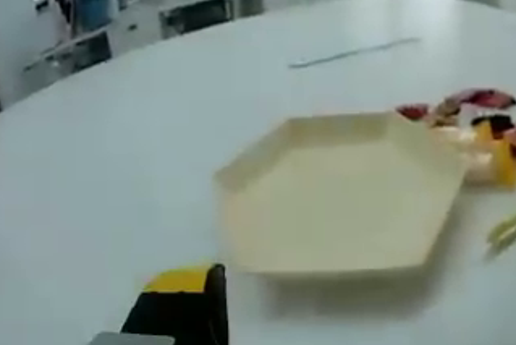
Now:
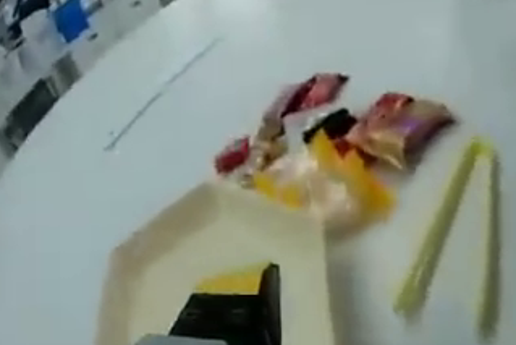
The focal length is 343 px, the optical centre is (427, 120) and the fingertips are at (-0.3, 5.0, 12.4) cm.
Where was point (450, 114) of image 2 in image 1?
out of view
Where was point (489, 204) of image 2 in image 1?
out of view
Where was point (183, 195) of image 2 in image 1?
[361, 113]
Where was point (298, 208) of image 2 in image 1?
[455, 150]
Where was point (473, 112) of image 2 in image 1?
out of view
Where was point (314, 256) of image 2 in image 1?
[449, 184]
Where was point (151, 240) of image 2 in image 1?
[319, 129]
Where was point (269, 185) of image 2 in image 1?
[434, 136]
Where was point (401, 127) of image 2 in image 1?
out of view
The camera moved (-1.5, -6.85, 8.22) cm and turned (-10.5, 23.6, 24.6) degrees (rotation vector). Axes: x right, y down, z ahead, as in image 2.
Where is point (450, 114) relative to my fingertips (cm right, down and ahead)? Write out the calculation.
Match in image 1: out of view, so can't triangulate
Estimated depth ~ 29.4 cm
Right of the camera = (x - centre x) * depth / focal length = (450 - 427) * 29.4 / 343 = 2.0 cm
Down from the camera = (y - centre y) * depth / focal length = (114 - 120) * 29.4 / 343 = -0.5 cm
From the fingertips = (right, down, depth) - fingertips = (2.0, -0.5, 29.4) - (-0.3, 5.0, 12.4) = (2.3, -5.5, 17.0) cm
Between the fingers? no
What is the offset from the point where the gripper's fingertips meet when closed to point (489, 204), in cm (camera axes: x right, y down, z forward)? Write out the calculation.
Match in image 1: out of view, so can't triangulate
Estimated depth ~ 22.9 cm
Right of the camera ~ 4.3 cm
Down from the camera ~ 5.8 cm
From the fingertips = (right, down, depth) - fingertips = (4.3, 5.8, 22.9) - (-0.3, 5.0, 12.4) = (4.6, 0.8, 10.5) cm
Between the fingers? no
